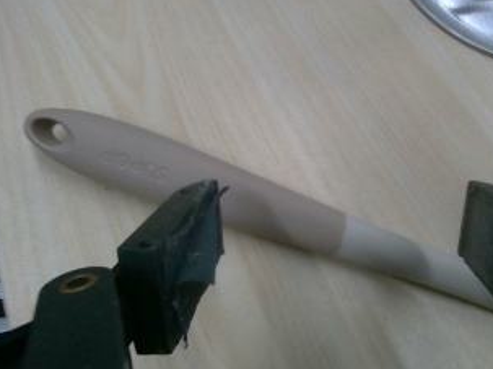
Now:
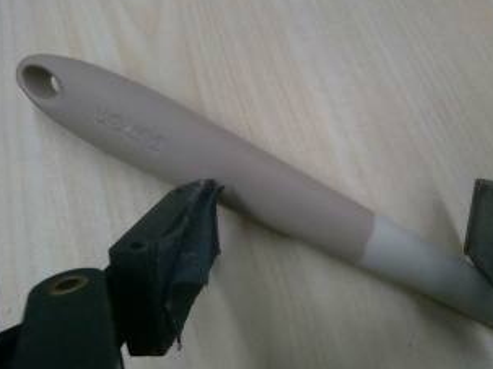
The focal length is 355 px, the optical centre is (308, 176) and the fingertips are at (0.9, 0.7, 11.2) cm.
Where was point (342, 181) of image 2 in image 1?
[314, 193]
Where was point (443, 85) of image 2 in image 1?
[385, 111]
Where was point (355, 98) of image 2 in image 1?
[317, 126]
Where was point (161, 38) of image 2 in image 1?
[148, 88]
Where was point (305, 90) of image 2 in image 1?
[275, 123]
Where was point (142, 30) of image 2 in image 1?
[129, 83]
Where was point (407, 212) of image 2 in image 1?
[370, 212]
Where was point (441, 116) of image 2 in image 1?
[387, 135]
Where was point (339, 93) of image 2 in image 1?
[303, 123]
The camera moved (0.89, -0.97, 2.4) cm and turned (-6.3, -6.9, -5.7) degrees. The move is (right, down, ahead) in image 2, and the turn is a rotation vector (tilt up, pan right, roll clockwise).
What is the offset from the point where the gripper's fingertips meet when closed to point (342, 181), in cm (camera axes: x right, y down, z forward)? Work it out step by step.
In image 1: (314, 193)
Lens distortion: small
With the camera's turn undone = (314, 193) rotated by (6.3, 6.9, 5.7) degrees = (357, 157)
Shift in y = 157 − 181 = -24 px
Pixels from centre = 157 − 176 = -19 px
Depth = (focal length × move down − pixels from centre × move ahead) ÷ shift = (355 × (-0.97) − (-19) × 2.4) ÷ (-24) = (-344.35 − (-45.6)) ÷ (-24) = -298.75 ÷ (-24) = 12.4 cm
Right of the camera = (x − centre x) × depth ÷ focal length = (342 − 308) × 12.4 ÷ 355 = 1.2 cm
Down from the camera = (y − centre y) × depth ÷ focal length = (181 − 176) × 12.4 ÷ 355 = 0.2 cm
From the fingertips = (right, down, depth) − fingertips = (1.2, 0.2, 12.4) − (0.9, 0.7, 11.2) = (0.3, -0.5, 1.2) cm
Is that point where the fingertips would close? maybe
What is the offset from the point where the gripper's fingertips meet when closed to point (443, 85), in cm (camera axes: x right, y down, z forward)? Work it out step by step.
In image 1: (385, 111)
Lens distortion: small
With the camera's turn undone = (385, 111) rotated by (6.3, 6.9, 5.7) degrees = (442, 77)
Shift in y = 77 − 85 = -8 px, too small to triangulate
Depth ≈ 13.2 cm
Right of the camera = (x − centre x) × depth ÷ focal length = (443 − 308) × 13.2 ÷ 355 = 5.0 cm
Down from the camera = (y − centre y) × depth ÷ focal length = (85 − 176) × 13.2 ÷ 355 = -3.4 cm
From the fingertips = (right, down, depth) − fingertips = (5.0, -3.4, 13.2) − (0.9, 0.7, 11.2) = (4.1, -4.1, 2.0) cm
Is that point where the fingertips would close? no
